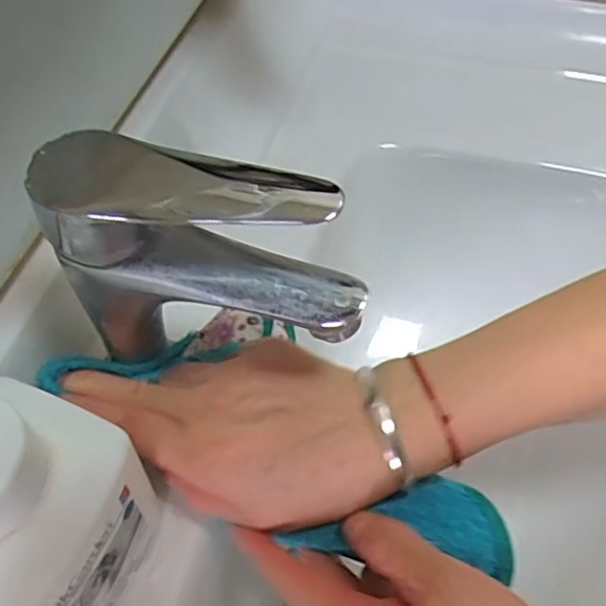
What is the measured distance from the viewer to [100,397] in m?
0.313

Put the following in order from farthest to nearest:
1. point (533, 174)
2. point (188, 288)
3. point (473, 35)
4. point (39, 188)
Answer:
point (473, 35), point (533, 174), point (188, 288), point (39, 188)

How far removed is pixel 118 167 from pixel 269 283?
0.232 feet

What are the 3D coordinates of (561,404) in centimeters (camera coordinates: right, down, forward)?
(10.8, 4.2, 27.0)

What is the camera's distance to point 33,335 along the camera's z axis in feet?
1.081

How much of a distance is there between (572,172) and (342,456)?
314 mm

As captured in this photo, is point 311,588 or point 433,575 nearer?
point 433,575

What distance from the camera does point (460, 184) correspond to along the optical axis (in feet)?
1.614

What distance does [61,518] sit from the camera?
22.4 cm

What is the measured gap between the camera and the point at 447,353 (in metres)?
0.295

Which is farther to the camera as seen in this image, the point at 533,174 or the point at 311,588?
the point at 533,174

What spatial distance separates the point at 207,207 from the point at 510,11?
42.3 cm

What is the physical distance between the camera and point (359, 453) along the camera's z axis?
276 mm

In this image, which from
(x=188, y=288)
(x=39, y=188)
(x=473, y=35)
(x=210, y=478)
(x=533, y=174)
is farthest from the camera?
(x=473, y=35)

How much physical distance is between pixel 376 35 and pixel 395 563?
443 mm

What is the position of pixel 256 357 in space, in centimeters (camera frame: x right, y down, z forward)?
(-2.2, 2.5, 30.3)

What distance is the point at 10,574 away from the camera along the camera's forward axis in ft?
0.690

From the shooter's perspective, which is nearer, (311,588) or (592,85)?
(311,588)

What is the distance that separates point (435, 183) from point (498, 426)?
10.50 inches

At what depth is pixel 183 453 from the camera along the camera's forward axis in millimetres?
284

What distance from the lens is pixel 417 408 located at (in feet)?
0.907

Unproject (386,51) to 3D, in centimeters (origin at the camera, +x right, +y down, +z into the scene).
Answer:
(7.1, -21.3, 54.6)

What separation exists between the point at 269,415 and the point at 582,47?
1.373 ft
